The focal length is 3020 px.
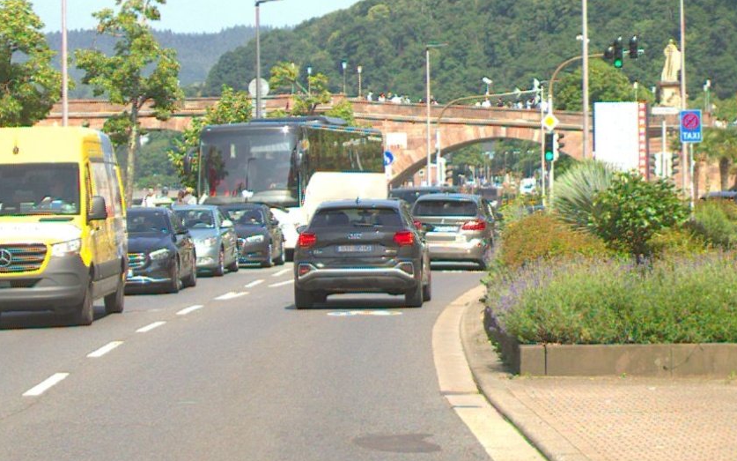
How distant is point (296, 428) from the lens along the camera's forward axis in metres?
19.5

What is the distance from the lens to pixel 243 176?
7365cm

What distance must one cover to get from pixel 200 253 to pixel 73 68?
54.4ft

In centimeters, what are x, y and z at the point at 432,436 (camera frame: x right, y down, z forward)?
(41, 131, 1934)

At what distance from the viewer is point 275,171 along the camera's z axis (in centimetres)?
7415

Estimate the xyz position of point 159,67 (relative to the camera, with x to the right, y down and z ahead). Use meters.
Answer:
(-5.47, -4.25, 78.92)

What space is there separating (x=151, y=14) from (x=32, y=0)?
40.5 feet

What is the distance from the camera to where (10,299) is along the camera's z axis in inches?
1466

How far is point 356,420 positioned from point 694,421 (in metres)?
2.39

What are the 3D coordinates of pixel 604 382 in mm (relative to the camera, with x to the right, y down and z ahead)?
(1872, 1198, 23957)

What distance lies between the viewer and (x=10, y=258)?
123ft

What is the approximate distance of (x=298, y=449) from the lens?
709 inches

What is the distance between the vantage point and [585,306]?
80.8ft

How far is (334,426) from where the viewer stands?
66.1 feet

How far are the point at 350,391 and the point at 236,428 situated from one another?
168 inches

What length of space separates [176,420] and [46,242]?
17.2m

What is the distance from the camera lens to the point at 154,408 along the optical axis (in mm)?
21452
